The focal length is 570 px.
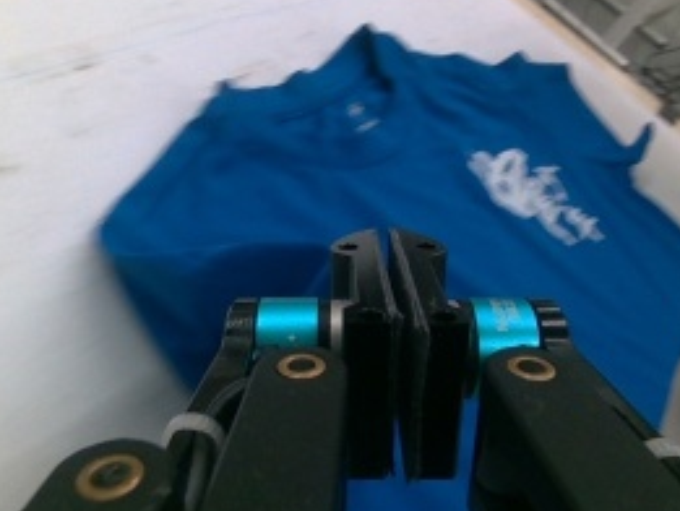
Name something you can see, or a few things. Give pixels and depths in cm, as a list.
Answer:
- shirt (407, 209): 28.0 cm

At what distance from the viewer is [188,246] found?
21.2 cm

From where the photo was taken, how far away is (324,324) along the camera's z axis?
0.090 m

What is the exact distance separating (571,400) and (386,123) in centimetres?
26.1

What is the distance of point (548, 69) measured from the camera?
17.52 inches

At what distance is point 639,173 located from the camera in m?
0.424

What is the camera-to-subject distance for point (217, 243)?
0.219 metres

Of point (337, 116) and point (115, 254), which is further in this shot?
point (337, 116)

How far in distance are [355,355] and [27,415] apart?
119 millimetres

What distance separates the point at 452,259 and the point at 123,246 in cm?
14.9

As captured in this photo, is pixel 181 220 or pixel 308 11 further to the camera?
pixel 308 11

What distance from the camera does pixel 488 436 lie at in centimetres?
7.5

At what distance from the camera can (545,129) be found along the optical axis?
38.9 cm

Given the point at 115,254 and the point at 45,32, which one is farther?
the point at 45,32

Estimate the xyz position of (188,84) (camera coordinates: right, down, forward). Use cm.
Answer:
(-7.2, -8.2, 27.3)

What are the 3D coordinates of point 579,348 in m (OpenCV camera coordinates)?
(0.116, 0.045, 0.272)

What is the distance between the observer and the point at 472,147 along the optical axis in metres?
0.338

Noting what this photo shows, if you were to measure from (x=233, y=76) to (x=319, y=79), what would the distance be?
49mm
